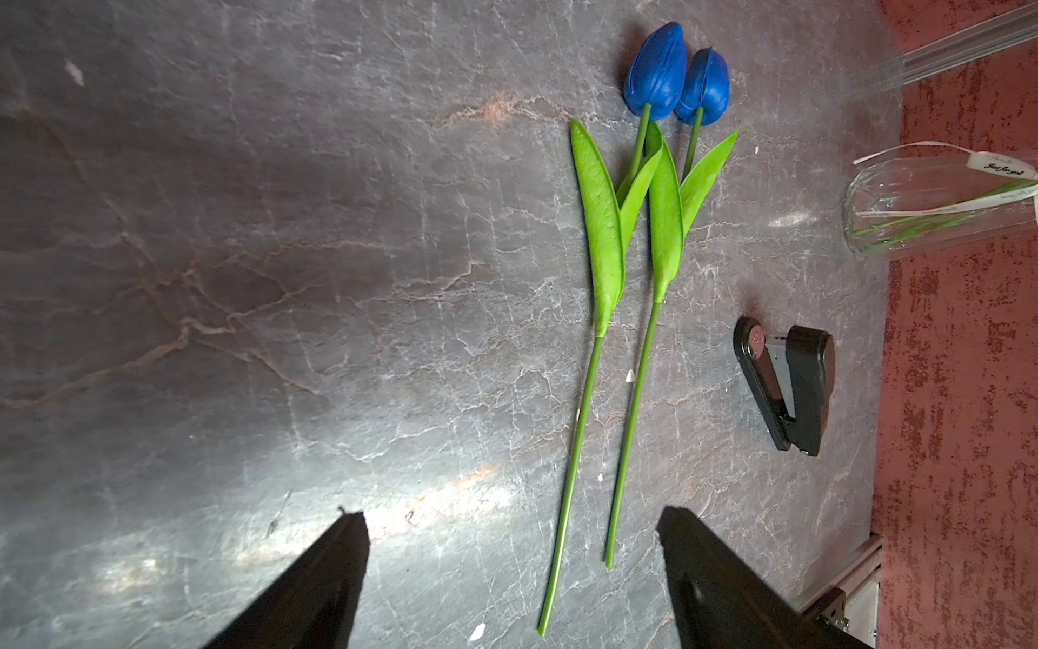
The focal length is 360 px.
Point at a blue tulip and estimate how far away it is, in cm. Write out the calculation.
Position in the image: (654, 82)
Edges: (634, 61), (684, 78)
Apparent span = √((684 − 634)² + (78 − 61)²) = 53 px
Physical span ≈ 3.0 cm
Depth = focal length × physical span ÷ apparent span = 360 × 3.0 ÷ 53 = 20.4 cm
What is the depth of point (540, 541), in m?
0.204
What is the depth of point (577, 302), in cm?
21.3
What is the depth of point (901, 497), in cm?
58.5
